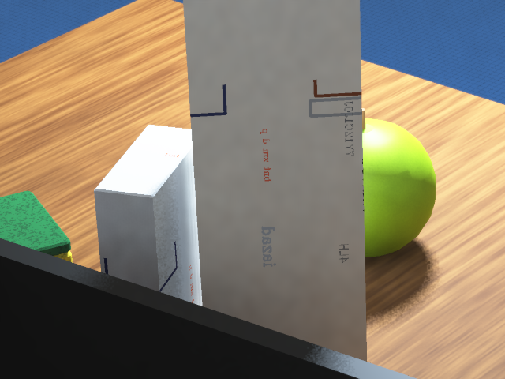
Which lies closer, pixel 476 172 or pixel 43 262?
pixel 43 262

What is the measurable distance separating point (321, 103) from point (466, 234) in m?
0.207

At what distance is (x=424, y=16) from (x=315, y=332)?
2093 mm

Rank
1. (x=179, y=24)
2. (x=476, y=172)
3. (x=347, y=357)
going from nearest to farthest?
(x=347, y=357) → (x=476, y=172) → (x=179, y=24)

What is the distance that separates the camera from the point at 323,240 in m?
0.887

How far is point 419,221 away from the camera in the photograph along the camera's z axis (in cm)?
100.1

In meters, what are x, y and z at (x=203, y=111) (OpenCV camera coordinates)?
(-0.020, -0.032, 0.856)

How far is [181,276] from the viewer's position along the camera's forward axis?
951 millimetres

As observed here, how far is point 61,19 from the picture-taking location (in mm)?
3016

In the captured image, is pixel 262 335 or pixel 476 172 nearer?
pixel 262 335

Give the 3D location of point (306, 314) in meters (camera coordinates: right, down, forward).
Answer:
(0.024, 0.054, 0.904)

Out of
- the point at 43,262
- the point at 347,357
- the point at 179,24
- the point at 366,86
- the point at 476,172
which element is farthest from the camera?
the point at 179,24

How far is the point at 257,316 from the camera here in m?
0.903

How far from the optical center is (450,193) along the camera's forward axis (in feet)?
3.533

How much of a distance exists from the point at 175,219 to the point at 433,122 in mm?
259

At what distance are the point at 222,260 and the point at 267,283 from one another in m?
0.023

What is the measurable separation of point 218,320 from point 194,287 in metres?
0.138

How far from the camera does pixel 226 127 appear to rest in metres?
0.860

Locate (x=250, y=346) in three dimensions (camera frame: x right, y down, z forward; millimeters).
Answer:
(-1, 62, 820)

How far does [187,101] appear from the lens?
1.188 m

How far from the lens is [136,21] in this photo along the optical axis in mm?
1292

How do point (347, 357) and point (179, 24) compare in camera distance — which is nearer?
point (347, 357)

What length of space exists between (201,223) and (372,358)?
116 millimetres
